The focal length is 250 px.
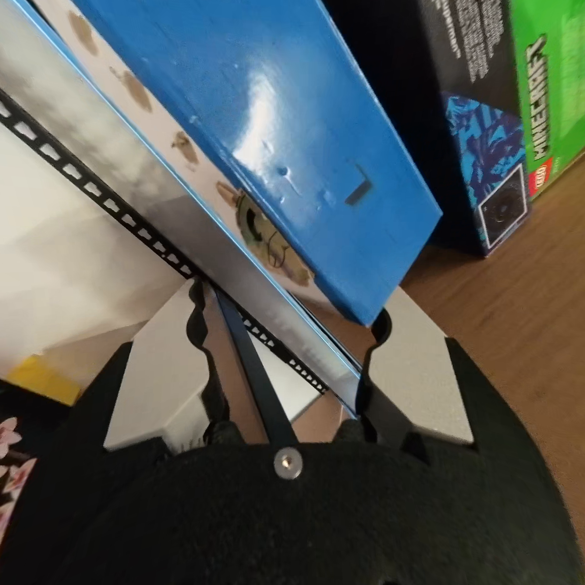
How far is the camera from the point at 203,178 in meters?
0.086

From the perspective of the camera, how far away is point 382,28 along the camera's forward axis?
108mm

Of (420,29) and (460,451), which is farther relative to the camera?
(420,29)

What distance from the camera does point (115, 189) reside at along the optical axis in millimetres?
396

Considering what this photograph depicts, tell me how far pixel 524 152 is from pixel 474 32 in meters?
0.078

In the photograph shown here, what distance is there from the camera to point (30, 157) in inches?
13.68

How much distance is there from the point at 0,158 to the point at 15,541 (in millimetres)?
512

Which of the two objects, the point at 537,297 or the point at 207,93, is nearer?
the point at 207,93

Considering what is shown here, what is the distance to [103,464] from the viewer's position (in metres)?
0.054

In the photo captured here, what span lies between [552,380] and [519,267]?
0.076 meters

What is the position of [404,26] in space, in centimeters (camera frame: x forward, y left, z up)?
(10.2, -4.6, 11.1)

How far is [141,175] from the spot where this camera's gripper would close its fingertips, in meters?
0.394

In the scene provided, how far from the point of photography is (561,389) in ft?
0.361

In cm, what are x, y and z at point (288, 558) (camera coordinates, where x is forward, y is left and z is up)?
(3.9, 0.1, -4.2)

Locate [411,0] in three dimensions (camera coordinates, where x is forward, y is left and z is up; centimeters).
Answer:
(9.4, -4.6, 11.2)

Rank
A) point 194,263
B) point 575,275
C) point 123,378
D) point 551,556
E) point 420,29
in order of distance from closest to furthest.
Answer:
point 551,556, point 123,378, point 420,29, point 575,275, point 194,263

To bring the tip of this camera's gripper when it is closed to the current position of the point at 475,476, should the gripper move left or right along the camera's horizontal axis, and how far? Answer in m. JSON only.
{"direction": "right", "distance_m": 0.040}

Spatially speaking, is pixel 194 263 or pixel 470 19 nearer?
pixel 470 19

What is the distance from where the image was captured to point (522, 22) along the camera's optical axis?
11.7 cm

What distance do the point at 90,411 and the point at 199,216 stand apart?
0.447 metres

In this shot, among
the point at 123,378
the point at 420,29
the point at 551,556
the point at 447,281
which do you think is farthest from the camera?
the point at 447,281

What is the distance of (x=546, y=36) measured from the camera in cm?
12.7

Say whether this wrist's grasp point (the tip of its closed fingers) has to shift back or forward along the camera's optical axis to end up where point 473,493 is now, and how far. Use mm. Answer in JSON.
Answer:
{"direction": "back", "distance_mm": 104}

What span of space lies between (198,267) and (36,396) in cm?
27.5

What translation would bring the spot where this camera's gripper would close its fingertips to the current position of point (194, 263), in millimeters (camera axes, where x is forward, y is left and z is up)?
(311, 184, 41)

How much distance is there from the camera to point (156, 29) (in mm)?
68

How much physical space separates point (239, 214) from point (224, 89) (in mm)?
37
